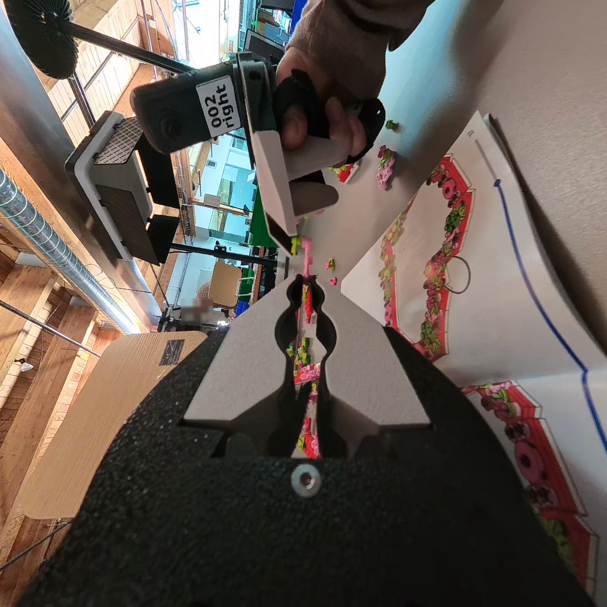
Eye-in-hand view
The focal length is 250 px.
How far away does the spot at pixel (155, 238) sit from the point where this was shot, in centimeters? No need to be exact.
around 73 cm
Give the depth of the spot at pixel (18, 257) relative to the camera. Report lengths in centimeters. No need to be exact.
around 299 cm
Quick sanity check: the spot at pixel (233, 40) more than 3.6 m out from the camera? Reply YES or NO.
YES
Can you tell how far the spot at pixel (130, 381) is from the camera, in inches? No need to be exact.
around 21 in
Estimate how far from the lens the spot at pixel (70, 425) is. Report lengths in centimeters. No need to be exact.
around 46 cm
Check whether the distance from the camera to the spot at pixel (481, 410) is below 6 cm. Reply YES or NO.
NO
